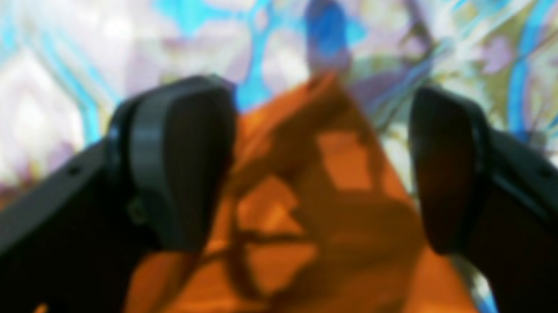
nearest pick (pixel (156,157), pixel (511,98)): Pixel (156,157).
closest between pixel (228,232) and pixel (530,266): Pixel (530,266).
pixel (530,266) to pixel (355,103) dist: 3 in.
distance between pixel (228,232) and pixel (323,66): 2 in.
